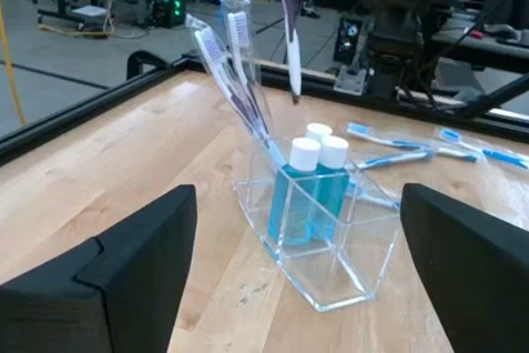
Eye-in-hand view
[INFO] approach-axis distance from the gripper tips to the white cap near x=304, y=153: 0.21 m.
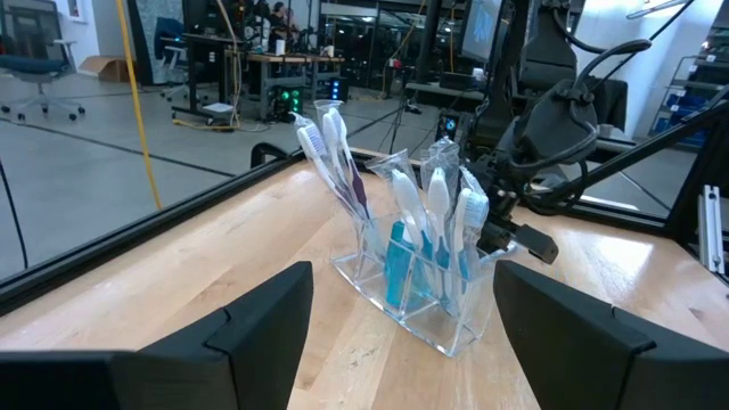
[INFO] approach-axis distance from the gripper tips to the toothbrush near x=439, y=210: 0.20 m.
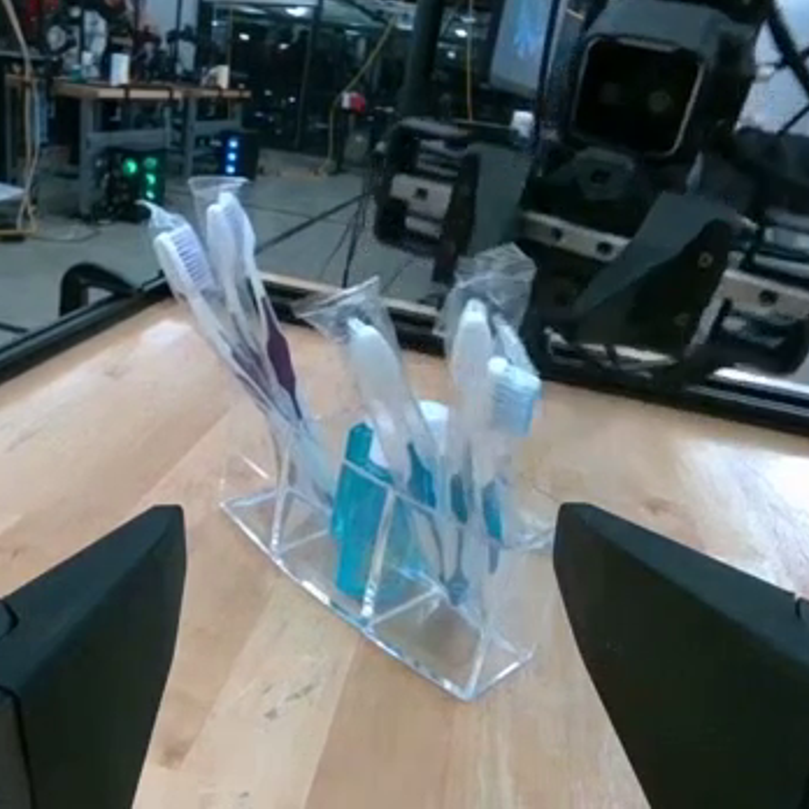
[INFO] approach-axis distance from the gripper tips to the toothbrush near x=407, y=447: 0.19 m.
